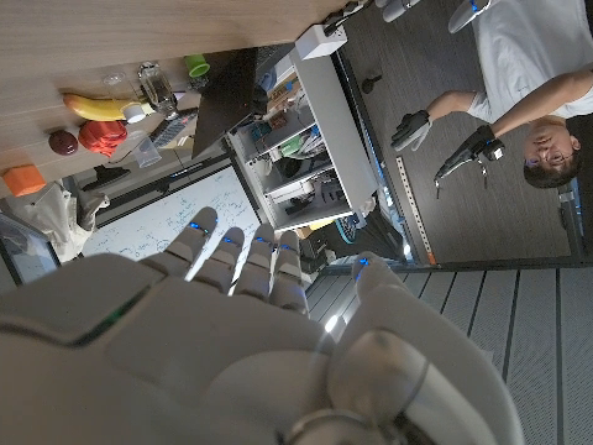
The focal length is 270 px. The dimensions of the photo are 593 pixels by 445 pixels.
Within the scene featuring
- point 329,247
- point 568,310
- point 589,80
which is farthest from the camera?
point 329,247

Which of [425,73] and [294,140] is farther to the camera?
[294,140]

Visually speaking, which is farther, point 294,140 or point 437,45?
point 294,140

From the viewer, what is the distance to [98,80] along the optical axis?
1.769 feet

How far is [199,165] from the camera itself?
202.2 cm

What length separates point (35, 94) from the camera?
0.49 meters

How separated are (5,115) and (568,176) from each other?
157.4 centimetres

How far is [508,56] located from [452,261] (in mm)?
1352

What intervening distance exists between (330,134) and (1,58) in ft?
5.20

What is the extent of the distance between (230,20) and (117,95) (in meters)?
0.32

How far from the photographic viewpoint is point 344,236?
7.380 ft

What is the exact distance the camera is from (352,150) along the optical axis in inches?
74.51

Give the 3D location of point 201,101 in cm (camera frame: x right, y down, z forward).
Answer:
(-28.1, -33.2, 83.4)

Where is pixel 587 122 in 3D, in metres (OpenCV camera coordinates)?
(1.349, -0.425, 1.244)

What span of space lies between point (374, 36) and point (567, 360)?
70.42 inches

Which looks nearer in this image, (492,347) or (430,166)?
(492,347)

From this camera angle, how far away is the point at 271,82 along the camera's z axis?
1.66 m

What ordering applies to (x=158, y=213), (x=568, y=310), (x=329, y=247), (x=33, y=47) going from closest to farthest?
(x=33, y=47), (x=568, y=310), (x=158, y=213), (x=329, y=247)

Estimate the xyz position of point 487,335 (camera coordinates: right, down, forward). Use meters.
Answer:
(1.058, 0.579, 1.474)

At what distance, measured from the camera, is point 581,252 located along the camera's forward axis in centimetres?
147.7

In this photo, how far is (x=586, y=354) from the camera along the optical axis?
1181mm

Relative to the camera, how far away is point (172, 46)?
1.533ft

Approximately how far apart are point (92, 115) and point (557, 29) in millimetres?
1353
